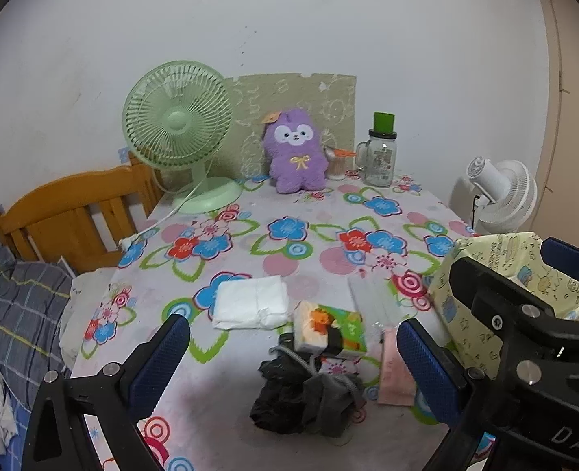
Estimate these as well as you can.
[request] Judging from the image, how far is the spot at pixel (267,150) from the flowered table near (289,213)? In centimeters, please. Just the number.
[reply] 19.0
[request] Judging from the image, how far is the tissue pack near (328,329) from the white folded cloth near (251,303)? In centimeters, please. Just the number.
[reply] 9.8
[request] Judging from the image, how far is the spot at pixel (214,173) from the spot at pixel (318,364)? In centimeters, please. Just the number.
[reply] 59.8
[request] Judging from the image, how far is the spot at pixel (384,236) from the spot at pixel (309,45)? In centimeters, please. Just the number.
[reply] 51.9
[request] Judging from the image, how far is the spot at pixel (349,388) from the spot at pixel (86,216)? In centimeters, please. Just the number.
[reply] 86.6
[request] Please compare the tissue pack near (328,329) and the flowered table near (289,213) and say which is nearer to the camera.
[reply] tissue pack
